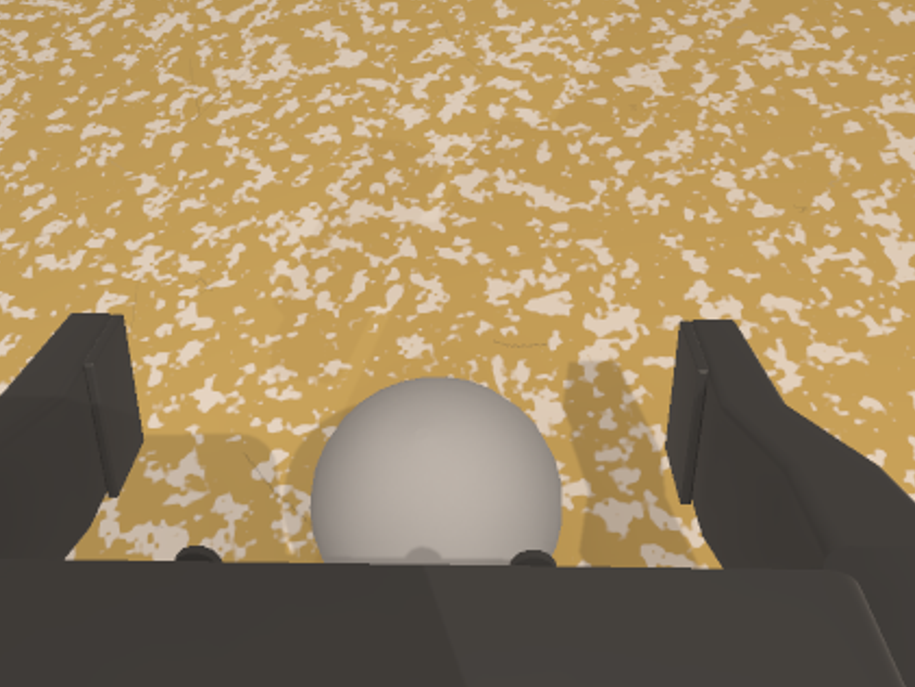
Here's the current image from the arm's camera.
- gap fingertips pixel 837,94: 0.144 meters
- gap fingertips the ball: 0.022 meters
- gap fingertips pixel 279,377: 0.053 meters
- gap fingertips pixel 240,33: 0.158 meters
